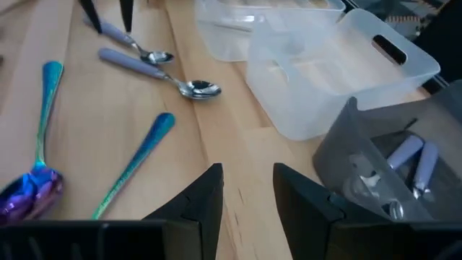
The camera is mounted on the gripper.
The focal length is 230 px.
Poking the silver spoon at column 156, row 58 so it moves away from the image's vertical centre line: left or right side?
A) right
B) left
A
Does the right side of the frame lie nearer to the silver spoon at column 156, row 58 than the left side does?
A) no
B) yes
A
